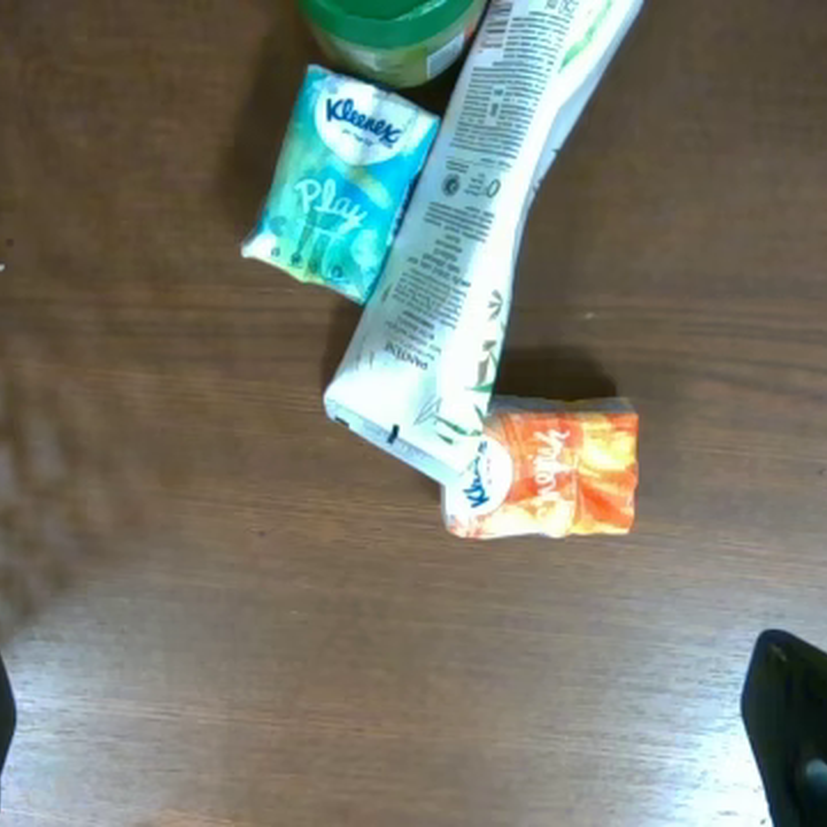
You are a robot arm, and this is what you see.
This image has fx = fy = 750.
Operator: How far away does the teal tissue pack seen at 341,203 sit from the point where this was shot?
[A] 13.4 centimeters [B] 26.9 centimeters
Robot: [B]
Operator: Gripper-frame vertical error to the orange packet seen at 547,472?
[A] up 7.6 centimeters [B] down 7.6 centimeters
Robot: [B]
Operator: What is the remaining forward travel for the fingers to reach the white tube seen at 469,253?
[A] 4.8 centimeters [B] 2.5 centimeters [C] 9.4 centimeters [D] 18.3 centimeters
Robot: [D]
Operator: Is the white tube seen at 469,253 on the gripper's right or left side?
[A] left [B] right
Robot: [B]
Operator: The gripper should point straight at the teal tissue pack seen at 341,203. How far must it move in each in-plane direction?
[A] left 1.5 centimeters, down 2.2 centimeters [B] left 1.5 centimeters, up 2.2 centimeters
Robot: [B]
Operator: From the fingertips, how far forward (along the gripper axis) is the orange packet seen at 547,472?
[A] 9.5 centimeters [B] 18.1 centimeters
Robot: [B]
